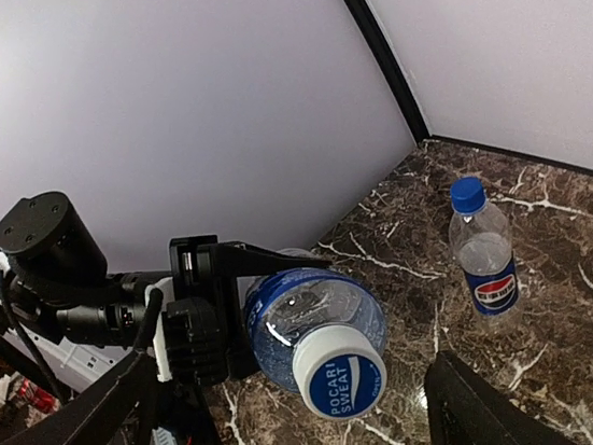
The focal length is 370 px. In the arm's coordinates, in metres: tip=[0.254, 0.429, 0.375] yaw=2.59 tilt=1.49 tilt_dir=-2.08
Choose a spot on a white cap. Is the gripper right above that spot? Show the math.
White cap: pixel (340, 375)
Going straight down, the gripper lands at: (336, 409)
Gap right in the picture ≈ 0.006 m
Gap up in the picture ≈ 0.009 m
Picture right, in the arm's axes = (cos(yaw), sin(yaw)) = (cos(2.59), sin(2.59)) = (-0.852, 0.524)
Picture up, in the arm's axes = (-sin(yaw), cos(yaw)) = (-0.524, -0.852)
Move = gap right × picture right + gap up × picture up = 0.006 × (-0.852, 0.524) + 0.009 × (-0.524, -0.852) = (-0.010, -0.005) m
New position = tip + move = (0.254, 0.429) + (-0.010, -0.005) = (0.244, 0.424) m
Distance to move = √((-0.010)² + (-0.005)²) = 0.011 m
Lined up (within 0.02 m)? 0.011 < 0.02, so yes
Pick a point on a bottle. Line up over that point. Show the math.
Bottle: pixel (316, 329)
Going straight down, the gripper lands at: (336, 409)
Gap right in the picture ≈ -0.001 m
Gap up in the picture ≈ 0.030 m
Picture right, in the arm's axes = (cos(yaw), sin(yaw)) = (cos(2.59), sin(2.59)) = (-0.852, 0.524)
Picture up, in the arm's axes = (-sin(yaw), cos(yaw)) = (-0.524, -0.852)
Move = gap right × picture right + gap up × picture up = -0.001 × (-0.852, 0.524) + 0.030 × (-0.524, -0.852) = (-0.015, -0.026) m
New position = tip + move = (0.254, 0.429) + (-0.015, -0.026) = (0.239, 0.403) m
Distance to move = √((-0.015)² + (-0.026)²) = 0.030 m
Lined up to begin with (within 0.02 m)? 0.030 ≥ 0.02, so no
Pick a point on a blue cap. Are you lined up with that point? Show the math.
Blue cap: pixel (467, 192)
Going straight down, the gripper lands at: (336, 409)
Gap right in the picture ≈ 0.100 m
Gap up in the picture ≈ 0.195 m
Picture right, in the arm's axes = (cos(yaw), sin(yaw)) = (cos(2.59), sin(2.59)) = (-0.852, 0.524)
Picture up, in the arm's axes = (-sin(yaw), cos(yaw)) = (-0.524, -0.852)
Move = gap right × picture right + gap up × picture up = 0.100 × (-0.852, 0.524) + 0.195 × (-0.524, -0.852) = (-0.187, -0.114) m
New position = tip + move = (0.254, 0.429) + (-0.187, -0.114) = (0.067, 0.315) m
Distance to move = √((-0.187)² + (-0.114)²) = 0.219 m
Lined up (within 0.02 m)? 0.219 ≥ 0.02, so no
